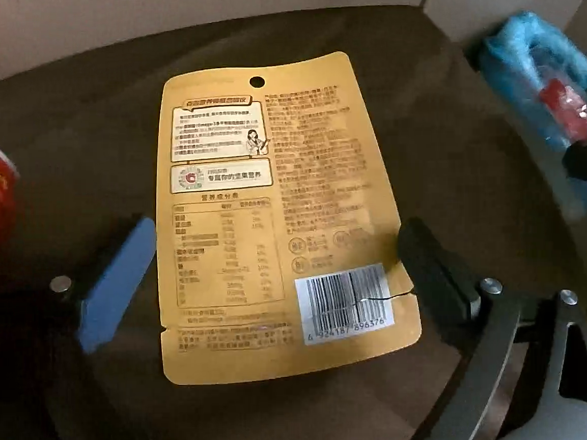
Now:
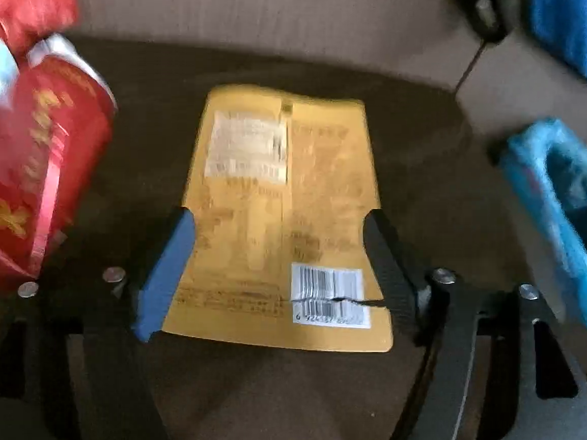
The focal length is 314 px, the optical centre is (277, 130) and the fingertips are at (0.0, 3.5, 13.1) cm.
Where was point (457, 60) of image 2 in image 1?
out of view
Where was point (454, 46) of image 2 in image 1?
out of view
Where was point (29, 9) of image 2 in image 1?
out of view
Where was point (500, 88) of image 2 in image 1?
out of view
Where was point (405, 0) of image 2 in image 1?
out of view
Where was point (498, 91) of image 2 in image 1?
out of view
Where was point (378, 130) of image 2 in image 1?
[363, 80]
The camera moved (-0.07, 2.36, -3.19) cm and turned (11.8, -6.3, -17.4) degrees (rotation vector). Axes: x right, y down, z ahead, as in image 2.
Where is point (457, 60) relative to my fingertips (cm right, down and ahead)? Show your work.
Match in image 1: out of view, so can't triangulate
Depth by eye ≈ 23.9 cm
Right of the camera ≈ 15.8 cm
Down from the camera ≈ -6.1 cm
Offset = (right, down, depth) − fingertips = (15.8, -6.1, 23.9) − (0.0, 3.5, 13.1) = (15.8, -9.6, 10.8) cm
Between the fingers? no
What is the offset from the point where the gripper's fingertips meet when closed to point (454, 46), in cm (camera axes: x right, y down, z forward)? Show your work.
Match in image 1: out of view, so can't triangulate
Depth by eye ≈ 22.9 cm
Right of the camera ≈ 14.9 cm
Down from the camera ≈ -7.1 cm
Offset = (right, down, depth) − fingertips = (14.9, -7.1, 22.9) − (0.0, 3.5, 13.1) = (14.9, -10.6, 9.8) cm
Between the fingers? no
